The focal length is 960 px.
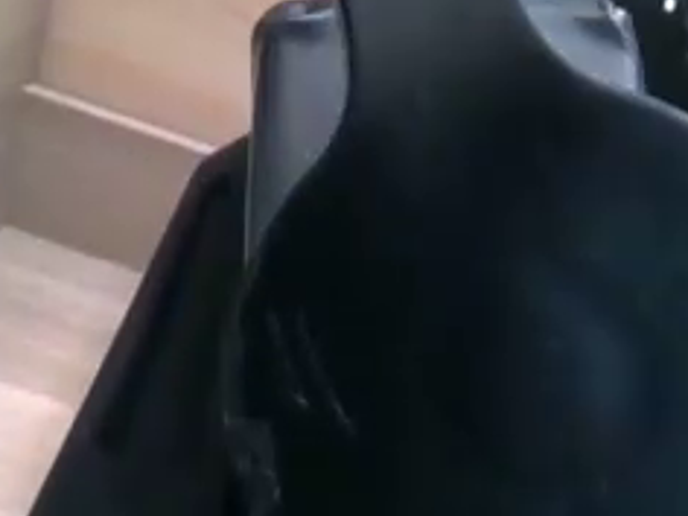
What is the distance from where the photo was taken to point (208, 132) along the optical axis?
818 millimetres

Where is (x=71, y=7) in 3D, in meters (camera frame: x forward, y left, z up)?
(0.778, 0.225, 0.209)

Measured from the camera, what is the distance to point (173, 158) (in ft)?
2.647

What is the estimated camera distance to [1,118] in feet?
2.515

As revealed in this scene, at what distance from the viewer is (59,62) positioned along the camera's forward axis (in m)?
0.802

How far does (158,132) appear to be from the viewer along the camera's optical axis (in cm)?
80.4

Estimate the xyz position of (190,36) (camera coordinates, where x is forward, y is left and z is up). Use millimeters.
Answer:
(779, 126, 184)

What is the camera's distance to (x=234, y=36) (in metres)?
0.780

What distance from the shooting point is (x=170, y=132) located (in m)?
0.819

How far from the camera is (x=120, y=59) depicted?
0.795 meters

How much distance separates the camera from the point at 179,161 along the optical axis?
81.1 cm
